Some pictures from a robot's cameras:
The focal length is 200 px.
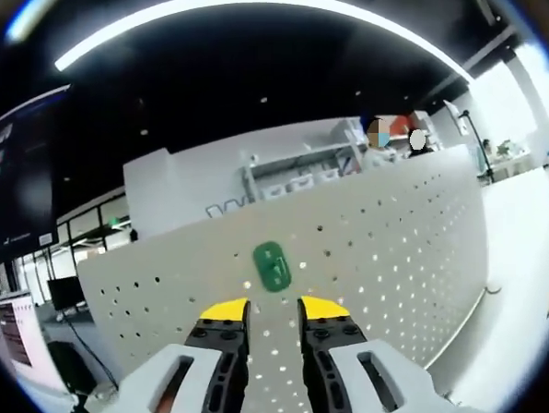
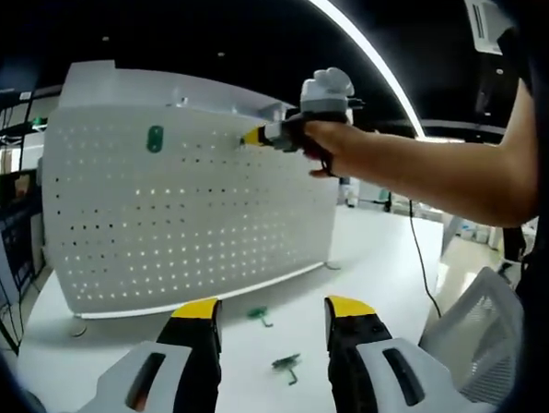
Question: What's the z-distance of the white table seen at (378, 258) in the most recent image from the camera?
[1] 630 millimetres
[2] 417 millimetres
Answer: [1]

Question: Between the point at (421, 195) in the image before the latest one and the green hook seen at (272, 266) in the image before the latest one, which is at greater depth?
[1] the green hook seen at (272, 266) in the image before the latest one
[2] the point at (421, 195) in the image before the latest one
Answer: [2]

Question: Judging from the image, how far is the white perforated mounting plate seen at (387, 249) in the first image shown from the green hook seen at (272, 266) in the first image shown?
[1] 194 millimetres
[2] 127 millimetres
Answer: [2]

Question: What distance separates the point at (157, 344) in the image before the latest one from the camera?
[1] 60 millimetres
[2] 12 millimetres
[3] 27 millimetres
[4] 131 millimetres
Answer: [4]

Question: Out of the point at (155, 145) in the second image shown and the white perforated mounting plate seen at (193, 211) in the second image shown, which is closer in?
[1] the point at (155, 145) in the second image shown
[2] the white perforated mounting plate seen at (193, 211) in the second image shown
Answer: [1]

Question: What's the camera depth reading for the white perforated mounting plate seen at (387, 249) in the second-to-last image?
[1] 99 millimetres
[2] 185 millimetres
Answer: [2]

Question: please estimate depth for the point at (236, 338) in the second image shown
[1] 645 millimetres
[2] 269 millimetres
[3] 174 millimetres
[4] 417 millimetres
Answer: [2]

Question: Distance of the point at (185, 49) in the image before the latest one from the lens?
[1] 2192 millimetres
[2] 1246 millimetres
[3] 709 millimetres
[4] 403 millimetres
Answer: [2]

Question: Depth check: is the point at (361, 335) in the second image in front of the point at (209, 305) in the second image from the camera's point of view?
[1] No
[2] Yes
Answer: [2]

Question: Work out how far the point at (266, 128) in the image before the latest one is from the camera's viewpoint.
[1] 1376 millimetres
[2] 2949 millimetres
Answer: [2]

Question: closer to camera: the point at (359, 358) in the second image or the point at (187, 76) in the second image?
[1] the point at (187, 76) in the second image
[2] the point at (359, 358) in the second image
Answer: [2]

